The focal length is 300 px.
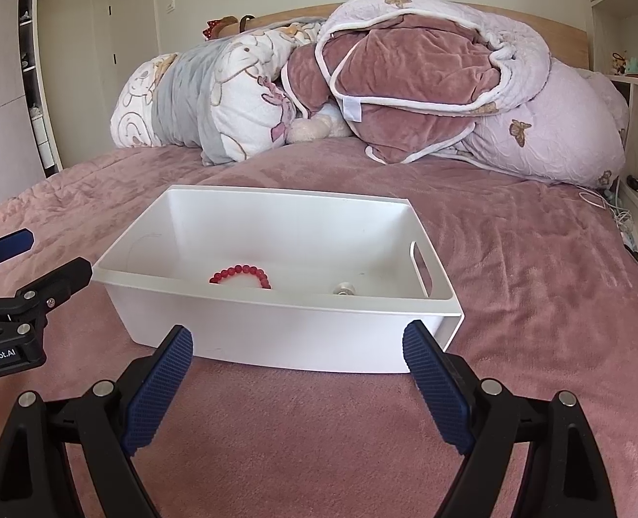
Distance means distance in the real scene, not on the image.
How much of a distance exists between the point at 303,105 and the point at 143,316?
681 mm

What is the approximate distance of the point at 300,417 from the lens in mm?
214

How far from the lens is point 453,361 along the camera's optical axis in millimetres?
80

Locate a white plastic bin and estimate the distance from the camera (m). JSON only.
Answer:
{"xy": [279, 314], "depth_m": 0.202}

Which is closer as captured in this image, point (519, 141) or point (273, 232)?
point (273, 232)

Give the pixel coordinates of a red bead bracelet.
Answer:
(241, 275)

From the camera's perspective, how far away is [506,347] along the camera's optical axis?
0.256 meters

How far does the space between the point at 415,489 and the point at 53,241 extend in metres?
0.676

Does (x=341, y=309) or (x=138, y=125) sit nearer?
(x=341, y=309)

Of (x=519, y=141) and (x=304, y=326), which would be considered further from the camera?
(x=519, y=141)

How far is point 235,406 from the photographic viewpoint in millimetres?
221

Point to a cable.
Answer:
[606, 204]

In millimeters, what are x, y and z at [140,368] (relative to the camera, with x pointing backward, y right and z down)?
(-72, -51, 33)

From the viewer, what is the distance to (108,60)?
5.967 feet

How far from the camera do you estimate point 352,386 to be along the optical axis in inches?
9.43

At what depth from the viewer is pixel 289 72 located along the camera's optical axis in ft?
2.274

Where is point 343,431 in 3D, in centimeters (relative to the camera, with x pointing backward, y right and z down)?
(-20.4, 2.0, 13.3)

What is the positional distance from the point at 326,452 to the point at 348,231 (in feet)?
0.781

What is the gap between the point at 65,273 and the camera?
12.1 cm

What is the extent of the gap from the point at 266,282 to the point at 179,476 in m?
0.231
